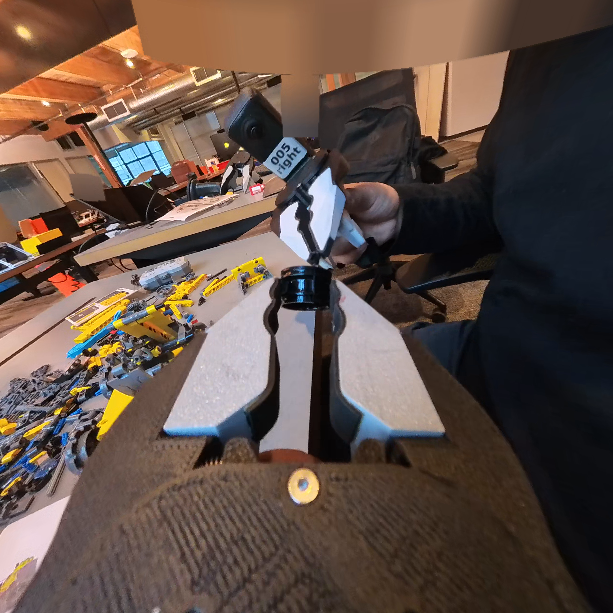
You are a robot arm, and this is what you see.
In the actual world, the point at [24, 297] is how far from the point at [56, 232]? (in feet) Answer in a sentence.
My estimate is 10.9 ft.
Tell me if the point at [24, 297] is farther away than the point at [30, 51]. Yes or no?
yes
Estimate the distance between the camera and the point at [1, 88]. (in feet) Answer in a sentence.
The point at [1, 88] sits about 11.1 ft away.
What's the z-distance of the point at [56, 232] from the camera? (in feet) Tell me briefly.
Roughly 6.6 ft.
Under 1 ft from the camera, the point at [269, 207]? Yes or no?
no
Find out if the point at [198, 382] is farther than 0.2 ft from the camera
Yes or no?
yes
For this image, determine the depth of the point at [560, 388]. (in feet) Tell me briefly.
Maybe 0.5 ft.
